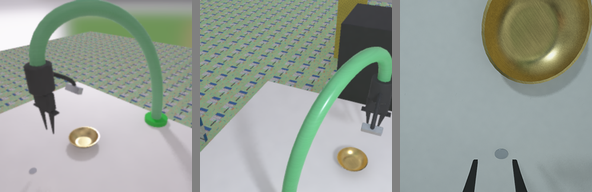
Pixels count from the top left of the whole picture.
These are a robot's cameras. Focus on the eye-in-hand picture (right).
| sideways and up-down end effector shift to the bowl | Right: 47mm, up: 98mm. |
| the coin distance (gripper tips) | 123mm. |
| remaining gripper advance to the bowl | 87mm. |
